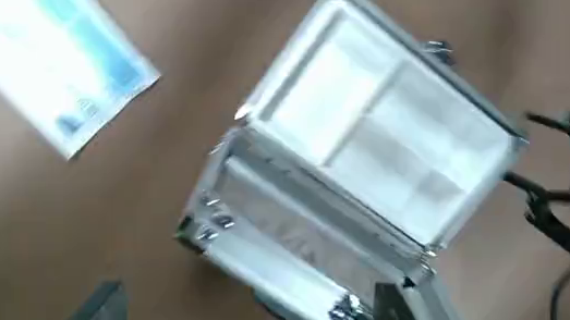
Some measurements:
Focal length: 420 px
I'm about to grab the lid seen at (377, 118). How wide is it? 15.4 centimeters
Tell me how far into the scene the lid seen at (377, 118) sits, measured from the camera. 44.1 centimeters
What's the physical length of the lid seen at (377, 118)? 25.3 centimeters
